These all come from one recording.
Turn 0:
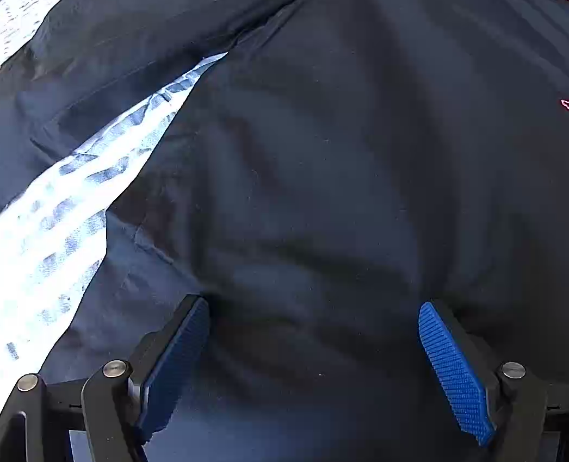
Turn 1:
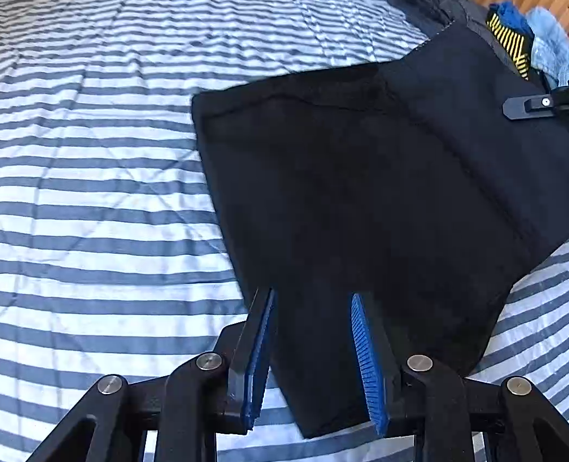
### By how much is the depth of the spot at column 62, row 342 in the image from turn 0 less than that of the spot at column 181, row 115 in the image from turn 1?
13.5 cm.

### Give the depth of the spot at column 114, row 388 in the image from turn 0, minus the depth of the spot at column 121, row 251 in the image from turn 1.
-12.9 cm.

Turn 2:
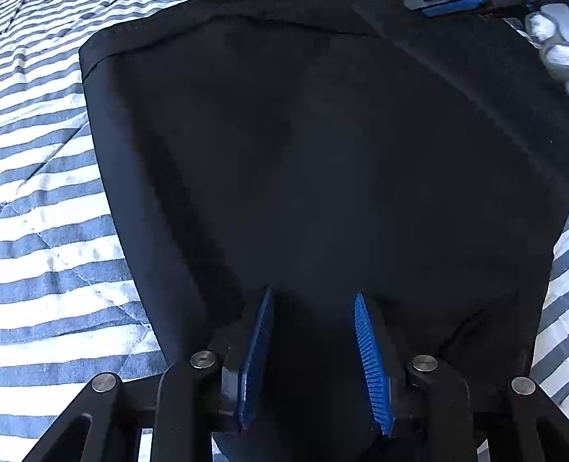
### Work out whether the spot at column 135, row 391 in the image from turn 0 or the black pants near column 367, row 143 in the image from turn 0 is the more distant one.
The black pants near column 367, row 143 in the image from turn 0.

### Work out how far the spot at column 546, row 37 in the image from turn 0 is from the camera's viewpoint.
14.8 cm.

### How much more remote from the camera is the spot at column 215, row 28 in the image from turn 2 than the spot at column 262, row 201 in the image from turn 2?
4.0 cm.

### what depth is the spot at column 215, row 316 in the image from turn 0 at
12.6 cm.

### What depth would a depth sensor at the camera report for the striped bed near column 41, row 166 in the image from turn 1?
20.9 cm.

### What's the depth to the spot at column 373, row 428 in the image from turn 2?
10.2 cm.

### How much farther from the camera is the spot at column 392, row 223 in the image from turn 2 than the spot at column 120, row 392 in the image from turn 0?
7.1 cm.

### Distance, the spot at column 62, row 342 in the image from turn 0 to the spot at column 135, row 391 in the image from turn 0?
9.3 cm.

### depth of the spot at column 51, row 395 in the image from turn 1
14.1 cm.

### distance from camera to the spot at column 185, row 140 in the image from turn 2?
14.2 cm.

